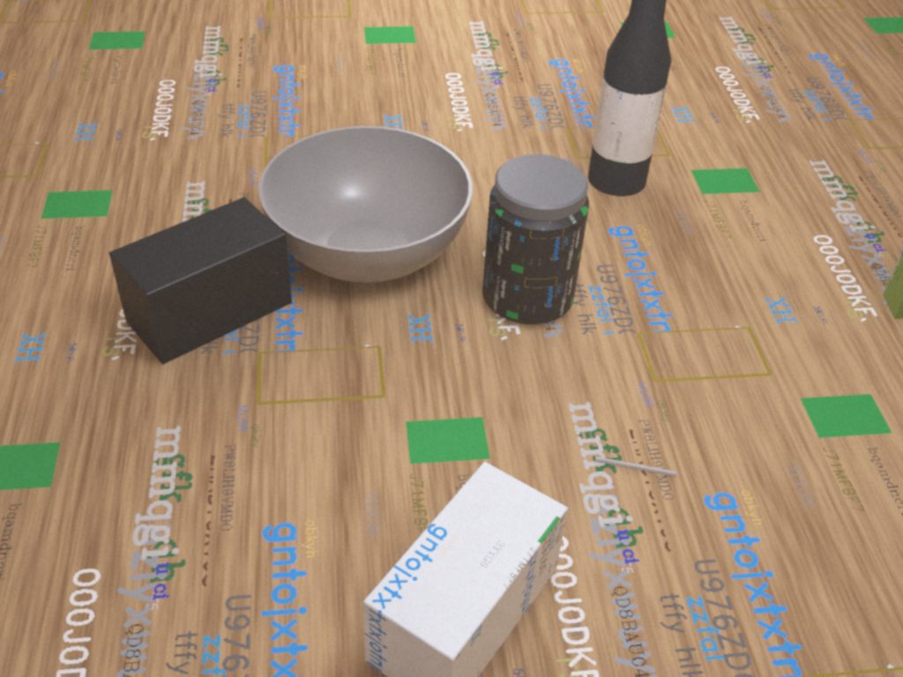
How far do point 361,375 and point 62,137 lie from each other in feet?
1.53

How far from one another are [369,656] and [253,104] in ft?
2.23

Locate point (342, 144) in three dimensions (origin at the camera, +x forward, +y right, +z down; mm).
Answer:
(976, -103, -184)

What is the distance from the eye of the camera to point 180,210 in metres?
0.99

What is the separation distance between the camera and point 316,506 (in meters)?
0.74

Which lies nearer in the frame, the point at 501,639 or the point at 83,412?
the point at 501,639

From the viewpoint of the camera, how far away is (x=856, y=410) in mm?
832

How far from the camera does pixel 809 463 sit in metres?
0.79

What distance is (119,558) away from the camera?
27.79 inches

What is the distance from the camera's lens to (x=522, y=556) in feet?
2.08

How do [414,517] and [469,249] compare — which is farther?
[469,249]

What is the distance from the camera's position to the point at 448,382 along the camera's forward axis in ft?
2.75

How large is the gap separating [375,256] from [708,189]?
1.278 ft

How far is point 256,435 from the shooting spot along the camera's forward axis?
0.79 metres

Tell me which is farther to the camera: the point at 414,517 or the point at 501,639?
the point at 414,517

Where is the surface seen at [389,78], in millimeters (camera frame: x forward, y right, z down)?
(1176, -71, -297)

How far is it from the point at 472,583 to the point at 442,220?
421 mm

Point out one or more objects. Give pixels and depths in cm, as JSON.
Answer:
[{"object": "bowl", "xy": [366, 201], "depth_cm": 98.9}]
